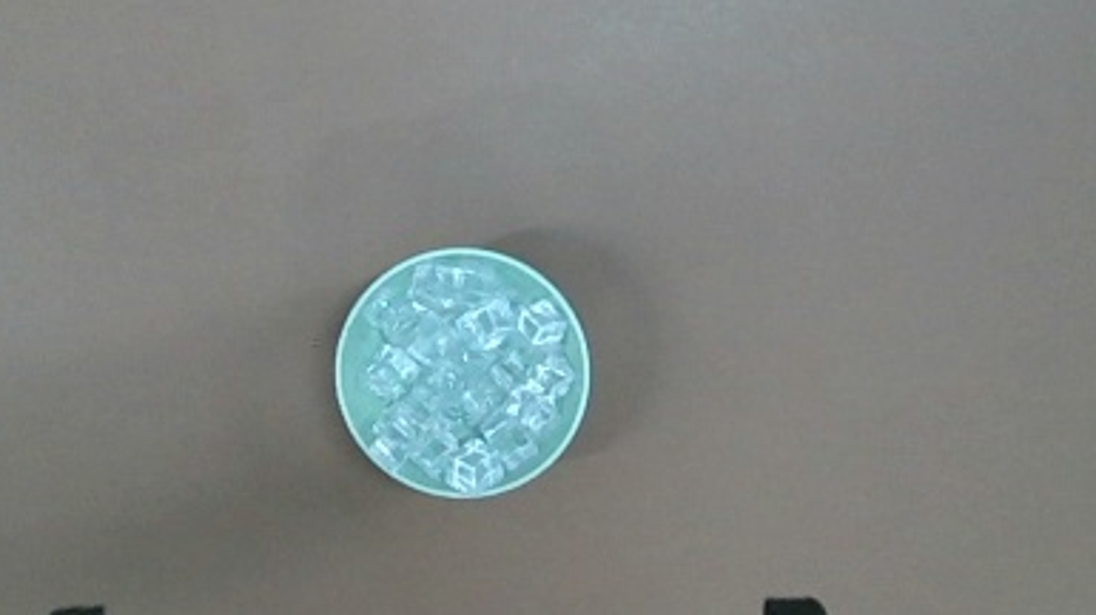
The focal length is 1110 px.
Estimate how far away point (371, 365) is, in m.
0.602
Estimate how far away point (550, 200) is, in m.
0.622
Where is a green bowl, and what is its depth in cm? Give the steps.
Position in the image: (528, 286)
Edge pixels: (337, 374), (587, 374)
Size in pixels = 587 - 337 = 250 px
Actual size ≈ 13.4 cm
Distance = focal length × actual size / size in pixels = 1110 × 13.4 / 250 = 59.5 cm
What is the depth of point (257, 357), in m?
0.635
